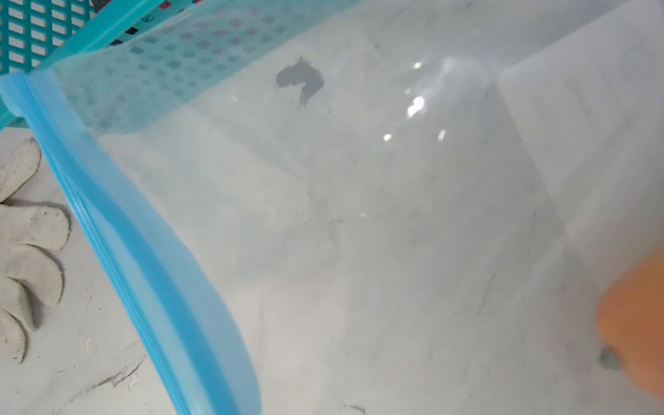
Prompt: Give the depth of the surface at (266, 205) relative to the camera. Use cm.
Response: 25.6

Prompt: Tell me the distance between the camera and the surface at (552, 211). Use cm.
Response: 19.7

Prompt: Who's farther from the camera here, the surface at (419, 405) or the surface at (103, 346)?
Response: surface at (103, 346)

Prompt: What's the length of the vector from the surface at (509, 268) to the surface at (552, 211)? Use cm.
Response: 2.5

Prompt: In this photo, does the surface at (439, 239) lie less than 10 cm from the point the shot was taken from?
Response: no

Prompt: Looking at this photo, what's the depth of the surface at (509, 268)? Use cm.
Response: 19.8

